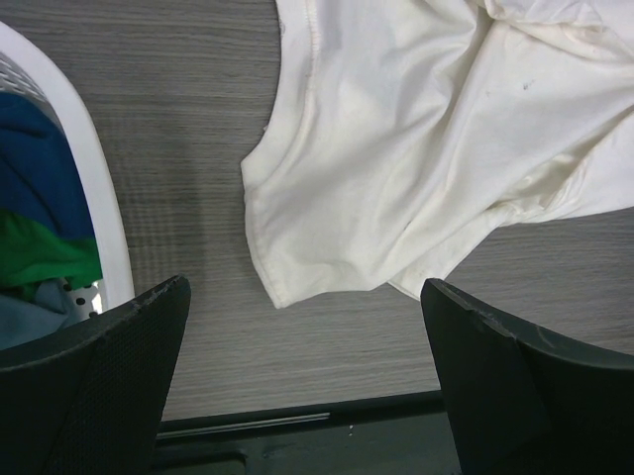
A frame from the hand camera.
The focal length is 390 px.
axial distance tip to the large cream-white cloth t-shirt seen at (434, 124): 172 mm.
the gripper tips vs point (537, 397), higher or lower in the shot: Higher.
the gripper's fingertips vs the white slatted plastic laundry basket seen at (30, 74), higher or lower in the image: Lower.
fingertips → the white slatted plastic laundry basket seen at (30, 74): 153 mm.
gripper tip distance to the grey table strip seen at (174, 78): 191 mm.
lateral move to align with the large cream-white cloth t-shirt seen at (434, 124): Right 93 mm.
